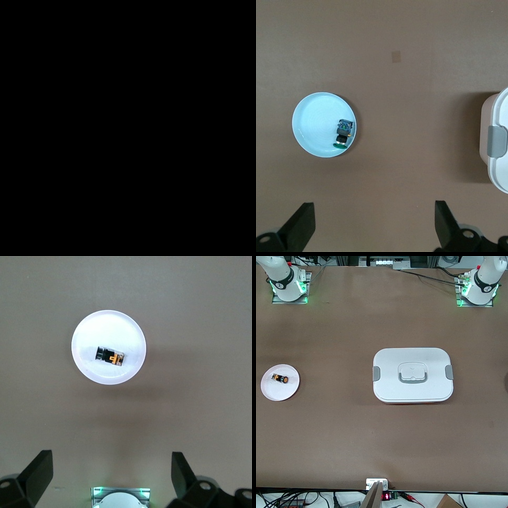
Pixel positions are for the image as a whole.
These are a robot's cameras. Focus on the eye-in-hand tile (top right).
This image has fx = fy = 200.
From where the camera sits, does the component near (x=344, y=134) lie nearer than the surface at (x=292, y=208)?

yep

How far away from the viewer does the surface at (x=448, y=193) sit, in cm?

It's about 58.3 centimetres away.

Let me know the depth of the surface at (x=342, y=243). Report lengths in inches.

Approximately 25.4 inches.

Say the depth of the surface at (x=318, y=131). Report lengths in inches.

Depth: 23.6 inches.

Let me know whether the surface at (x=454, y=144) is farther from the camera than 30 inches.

nope

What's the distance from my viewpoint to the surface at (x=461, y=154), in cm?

Roughly 56.3 centimetres from the viewpoint.

